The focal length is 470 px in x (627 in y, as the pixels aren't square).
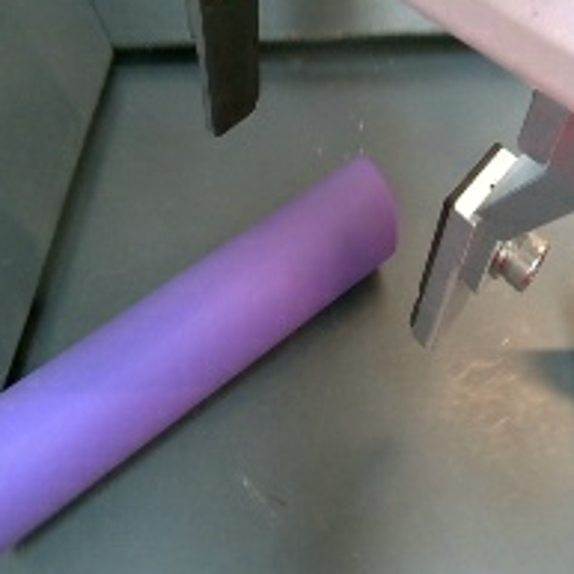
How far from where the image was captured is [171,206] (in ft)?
0.69

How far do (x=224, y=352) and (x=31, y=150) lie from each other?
0.12 metres

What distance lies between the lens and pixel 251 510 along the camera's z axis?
0.15 m

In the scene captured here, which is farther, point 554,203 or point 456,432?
point 456,432

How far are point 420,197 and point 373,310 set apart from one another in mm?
51

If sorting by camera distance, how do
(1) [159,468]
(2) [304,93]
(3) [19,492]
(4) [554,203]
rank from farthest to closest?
(2) [304,93] → (1) [159,468] → (3) [19,492] → (4) [554,203]

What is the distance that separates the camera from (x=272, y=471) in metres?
0.15

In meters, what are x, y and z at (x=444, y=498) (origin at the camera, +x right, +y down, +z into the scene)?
(0.050, 0.050, 0.146)

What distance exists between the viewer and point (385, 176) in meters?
0.21

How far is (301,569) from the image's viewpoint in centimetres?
13.9

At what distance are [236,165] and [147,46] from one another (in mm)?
83

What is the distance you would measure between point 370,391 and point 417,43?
15.7cm

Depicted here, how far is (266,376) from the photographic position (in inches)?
6.64

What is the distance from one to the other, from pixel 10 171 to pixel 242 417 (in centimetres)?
12.1

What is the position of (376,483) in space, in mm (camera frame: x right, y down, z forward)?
(29, 48, 149)

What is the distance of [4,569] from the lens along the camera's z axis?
0.469 feet

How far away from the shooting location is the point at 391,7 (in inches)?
9.50

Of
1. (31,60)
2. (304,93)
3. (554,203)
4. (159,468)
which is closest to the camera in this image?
(554,203)

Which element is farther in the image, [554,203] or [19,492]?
[19,492]

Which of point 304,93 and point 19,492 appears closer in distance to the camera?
point 19,492

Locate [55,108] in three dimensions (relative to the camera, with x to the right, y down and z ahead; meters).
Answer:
(-0.105, -0.061, 0.212)

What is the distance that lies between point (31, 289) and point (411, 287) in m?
0.15

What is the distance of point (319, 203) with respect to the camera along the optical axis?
16.1cm
